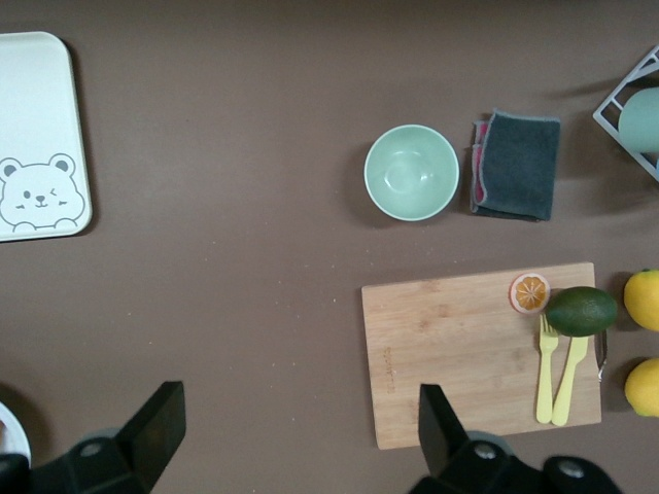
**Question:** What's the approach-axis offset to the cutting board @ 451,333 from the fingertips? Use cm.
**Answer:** 38.4 cm

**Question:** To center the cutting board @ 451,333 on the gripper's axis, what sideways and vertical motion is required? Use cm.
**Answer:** 18.2 cm right, 10.5 cm down

